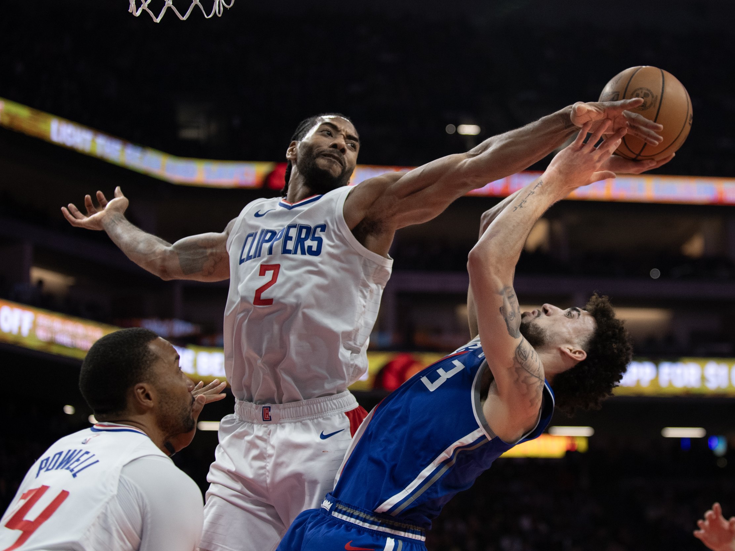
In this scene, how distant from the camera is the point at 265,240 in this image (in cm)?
364

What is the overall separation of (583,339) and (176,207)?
2315cm

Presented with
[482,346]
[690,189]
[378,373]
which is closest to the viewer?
[482,346]

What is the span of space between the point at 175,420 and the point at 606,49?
28749 millimetres

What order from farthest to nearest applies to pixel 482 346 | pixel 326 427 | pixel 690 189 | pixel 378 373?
pixel 690 189 > pixel 378 373 > pixel 326 427 > pixel 482 346

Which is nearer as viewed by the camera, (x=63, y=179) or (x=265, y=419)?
(x=265, y=419)

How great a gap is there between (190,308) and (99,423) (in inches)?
881

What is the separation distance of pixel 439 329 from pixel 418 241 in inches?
123

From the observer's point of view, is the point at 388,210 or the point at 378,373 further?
the point at 378,373

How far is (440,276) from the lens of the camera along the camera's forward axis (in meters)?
23.4

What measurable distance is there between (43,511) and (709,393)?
20599 mm

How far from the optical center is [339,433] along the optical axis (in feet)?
11.2

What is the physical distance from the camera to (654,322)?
2608 centimetres

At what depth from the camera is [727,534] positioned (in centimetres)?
395

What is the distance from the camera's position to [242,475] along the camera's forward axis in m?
3.36

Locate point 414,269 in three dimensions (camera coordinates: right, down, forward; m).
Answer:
(1.31, -0.16, 23.44)

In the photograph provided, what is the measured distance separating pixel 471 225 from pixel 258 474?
2351cm

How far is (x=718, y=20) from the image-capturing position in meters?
31.0

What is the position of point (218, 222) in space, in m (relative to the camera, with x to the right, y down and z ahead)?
(-4.55, -1.63, 25.74)

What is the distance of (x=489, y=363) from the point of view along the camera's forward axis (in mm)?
2795

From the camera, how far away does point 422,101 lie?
26.9 metres

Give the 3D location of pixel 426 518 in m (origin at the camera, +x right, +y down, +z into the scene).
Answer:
(0.21, 0.85, 2.93)

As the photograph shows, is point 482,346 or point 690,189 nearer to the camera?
point 482,346
